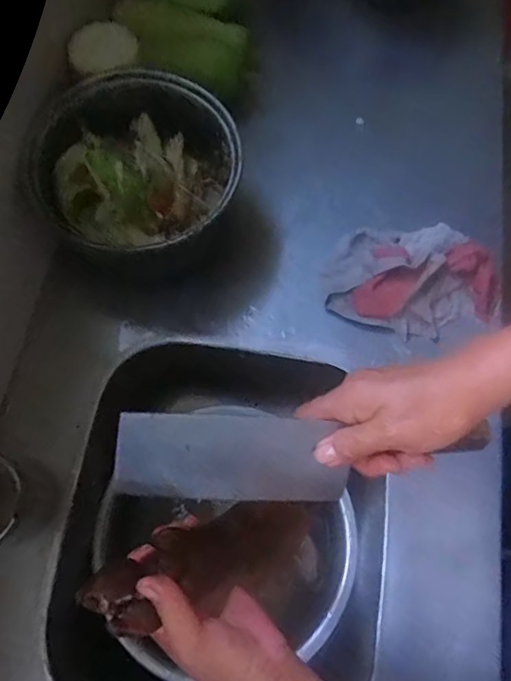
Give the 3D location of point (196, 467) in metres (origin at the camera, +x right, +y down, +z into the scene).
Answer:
(-0.041, 0.088, 0.336)

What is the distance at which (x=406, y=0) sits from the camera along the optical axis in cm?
64.8

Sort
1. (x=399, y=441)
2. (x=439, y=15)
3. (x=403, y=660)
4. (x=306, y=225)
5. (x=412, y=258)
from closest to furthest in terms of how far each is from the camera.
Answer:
(x=399, y=441) → (x=403, y=660) → (x=412, y=258) → (x=306, y=225) → (x=439, y=15)

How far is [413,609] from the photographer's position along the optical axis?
1.522 ft

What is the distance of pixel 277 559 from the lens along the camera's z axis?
1.866 ft

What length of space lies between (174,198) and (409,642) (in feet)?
1.637

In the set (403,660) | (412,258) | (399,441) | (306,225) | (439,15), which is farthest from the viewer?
(439,15)

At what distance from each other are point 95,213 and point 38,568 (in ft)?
1.187

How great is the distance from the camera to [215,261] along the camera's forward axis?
57.3 centimetres

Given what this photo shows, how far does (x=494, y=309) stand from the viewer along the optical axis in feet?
1.819

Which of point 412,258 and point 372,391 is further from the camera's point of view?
point 412,258

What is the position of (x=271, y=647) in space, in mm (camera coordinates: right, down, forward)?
(12, 220, 346)

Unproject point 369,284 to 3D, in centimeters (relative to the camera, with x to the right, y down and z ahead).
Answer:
(12.4, -6.1, 52.6)

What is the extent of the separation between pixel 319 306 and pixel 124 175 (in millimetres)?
254

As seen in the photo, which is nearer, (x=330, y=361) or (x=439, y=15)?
(x=330, y=361)

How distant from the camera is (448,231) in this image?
0.542 meters

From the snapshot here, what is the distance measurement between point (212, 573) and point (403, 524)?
0.219 metres

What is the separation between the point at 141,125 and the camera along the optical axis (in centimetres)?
54.1

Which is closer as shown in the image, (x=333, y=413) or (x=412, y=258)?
(x=333, y=413)

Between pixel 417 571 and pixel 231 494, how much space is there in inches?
10.03

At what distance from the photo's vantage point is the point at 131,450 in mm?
319

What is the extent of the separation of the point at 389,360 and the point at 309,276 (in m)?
0.131

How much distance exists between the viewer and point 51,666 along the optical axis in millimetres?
436
